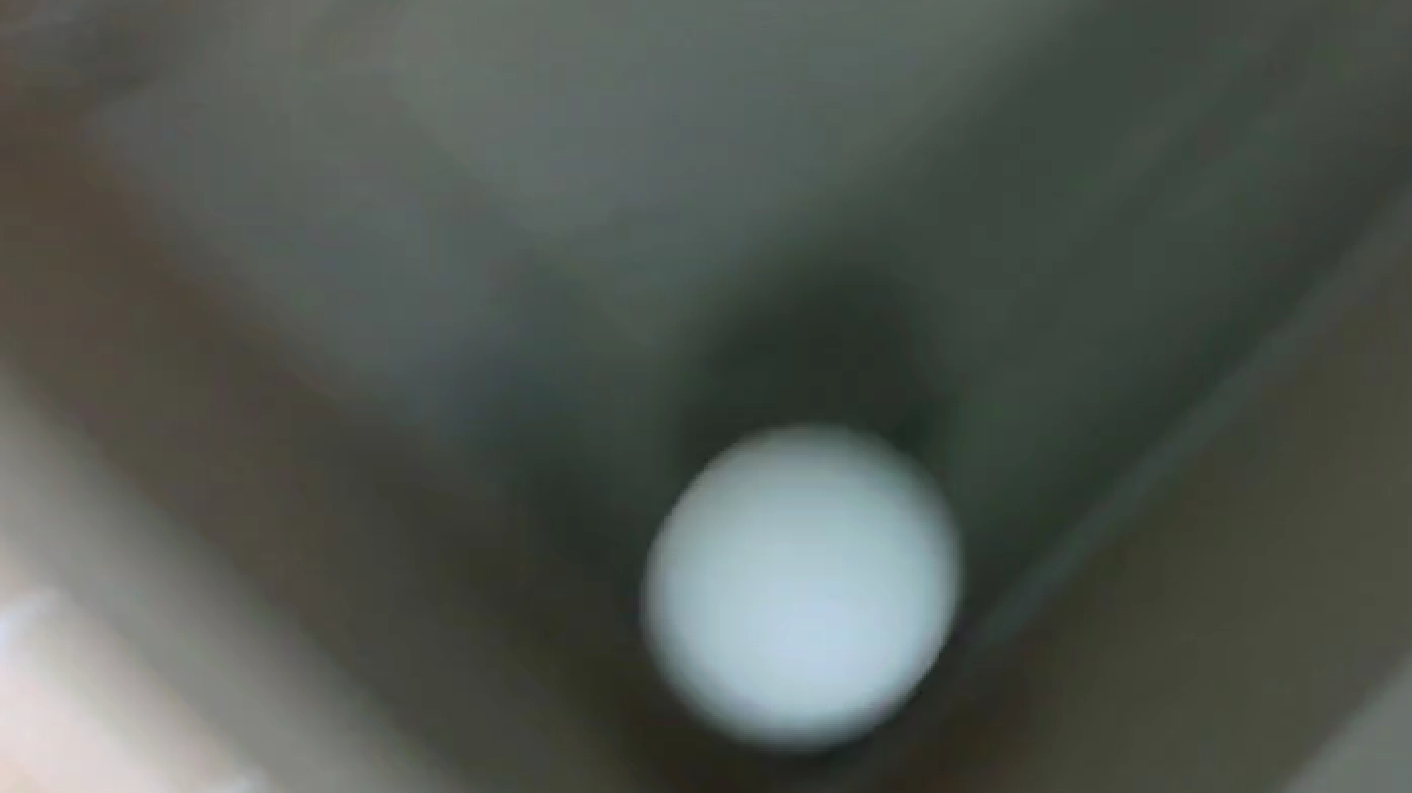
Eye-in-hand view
estimated width of the white ball located at x=802, y=567:
41 mm
depth at the white ball located at x=802, y=567:
240 mm
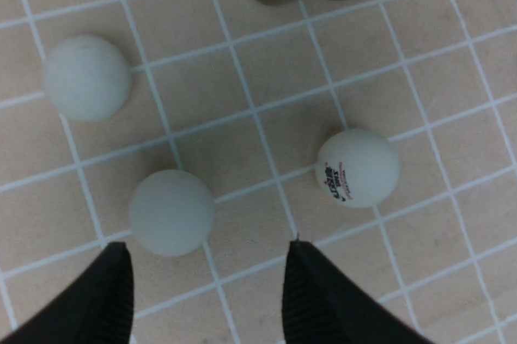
depth at the white ball located at x=172, y=206:
214 mm
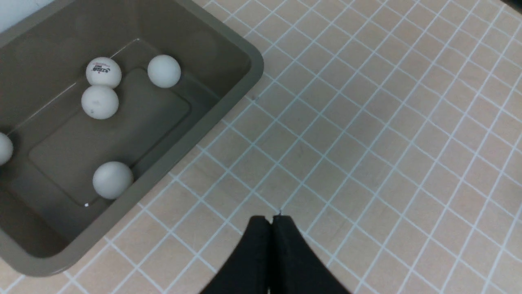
depth at the white ball located at x=164, y=70:
452 mm
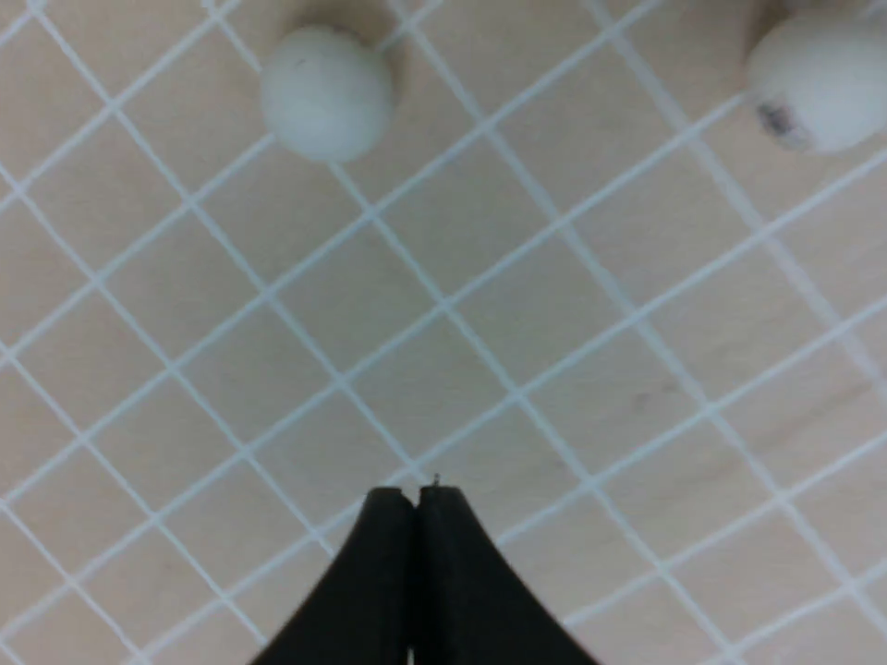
depth at the white ball located at x=324, y=75:
249 mm
